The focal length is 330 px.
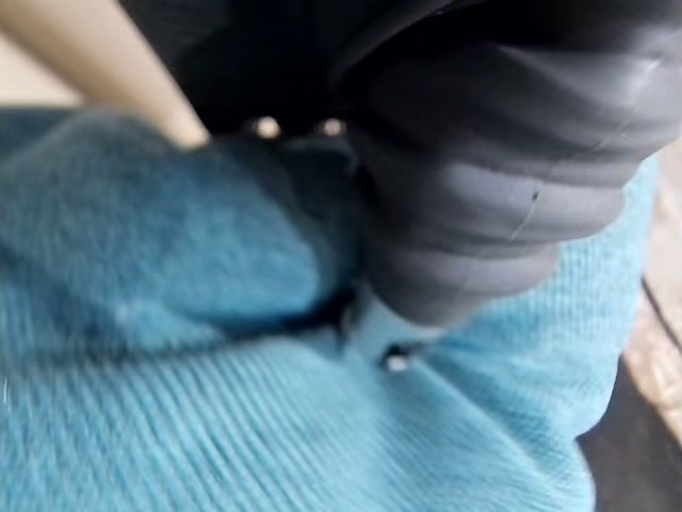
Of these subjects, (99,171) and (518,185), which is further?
(99,171)

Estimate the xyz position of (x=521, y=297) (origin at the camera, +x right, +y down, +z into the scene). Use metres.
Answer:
(0.044, 0.006, 0.085)

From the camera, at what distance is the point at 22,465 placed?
5.8 cm

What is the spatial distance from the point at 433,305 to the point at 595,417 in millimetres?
73

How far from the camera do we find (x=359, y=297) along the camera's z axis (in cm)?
7.9

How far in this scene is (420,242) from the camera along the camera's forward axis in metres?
0.070

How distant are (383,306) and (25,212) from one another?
0.086 metres

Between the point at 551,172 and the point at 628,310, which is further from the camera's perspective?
the point at 628,310

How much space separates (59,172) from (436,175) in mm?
91

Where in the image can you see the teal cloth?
[212,404]

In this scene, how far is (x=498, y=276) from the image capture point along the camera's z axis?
7.0cm

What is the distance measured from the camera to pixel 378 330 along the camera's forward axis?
0.078 metres

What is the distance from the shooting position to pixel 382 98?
66 mm

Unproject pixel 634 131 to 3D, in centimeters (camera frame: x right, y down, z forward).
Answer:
(4.5, -2.3, 5.2)

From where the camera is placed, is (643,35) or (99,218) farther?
(99,218)

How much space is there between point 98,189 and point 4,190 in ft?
0.067

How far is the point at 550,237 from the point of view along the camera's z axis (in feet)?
0.215

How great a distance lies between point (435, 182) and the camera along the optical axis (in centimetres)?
6.2
